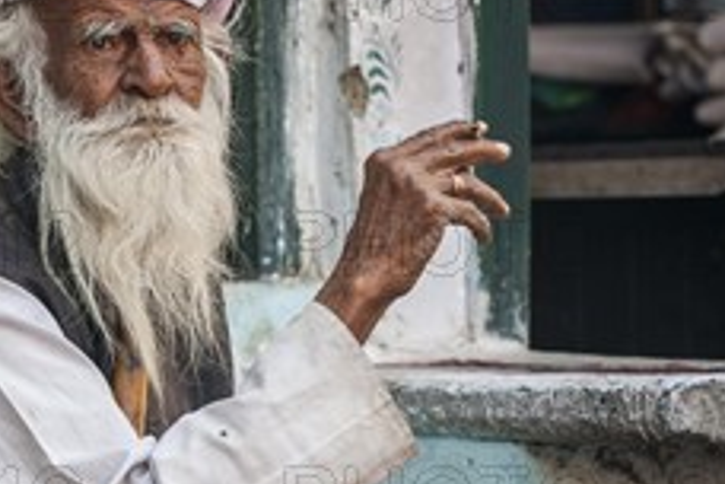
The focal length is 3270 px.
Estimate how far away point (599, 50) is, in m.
7.742
